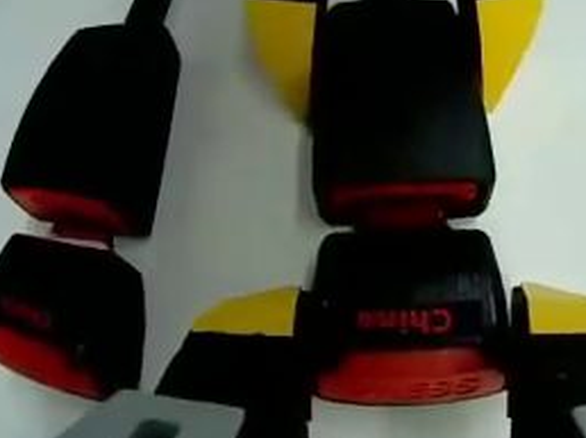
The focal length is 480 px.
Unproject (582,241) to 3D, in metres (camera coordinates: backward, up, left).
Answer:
(-0.140, -0.012, -0.093)

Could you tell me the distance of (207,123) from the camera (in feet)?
0.572

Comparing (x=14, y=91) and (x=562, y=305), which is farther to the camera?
(x=14, y=91)

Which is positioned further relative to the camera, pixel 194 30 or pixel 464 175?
pixel 194 30

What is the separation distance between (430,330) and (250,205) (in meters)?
0.074

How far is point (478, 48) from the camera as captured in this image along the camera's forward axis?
13.1cm

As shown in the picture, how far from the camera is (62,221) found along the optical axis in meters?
0.151

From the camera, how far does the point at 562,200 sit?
145 mm

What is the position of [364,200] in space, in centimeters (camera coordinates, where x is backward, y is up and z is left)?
(-13.1, 0.5, -1.9)

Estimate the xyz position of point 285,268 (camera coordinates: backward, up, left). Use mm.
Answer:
(-153, -16, 3)

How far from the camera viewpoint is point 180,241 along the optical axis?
161 mm

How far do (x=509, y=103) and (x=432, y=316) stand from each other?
92 millimetres

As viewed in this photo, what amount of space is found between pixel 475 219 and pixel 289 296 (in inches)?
2.79

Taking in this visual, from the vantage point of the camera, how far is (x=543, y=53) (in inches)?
6.46

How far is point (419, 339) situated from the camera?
11.3cm

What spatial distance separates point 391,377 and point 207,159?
0.319ft

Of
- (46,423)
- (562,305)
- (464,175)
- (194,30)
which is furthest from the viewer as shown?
(194,30)

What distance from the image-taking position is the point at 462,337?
112mm

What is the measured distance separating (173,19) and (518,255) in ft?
0.549

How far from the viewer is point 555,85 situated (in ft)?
0.522

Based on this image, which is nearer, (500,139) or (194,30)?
(500,139)

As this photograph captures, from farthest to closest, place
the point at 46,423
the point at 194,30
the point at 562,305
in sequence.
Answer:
1. the point at 194,30
2. the point at 46,423
3. the point at 562,305

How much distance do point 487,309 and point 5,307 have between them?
134 mm
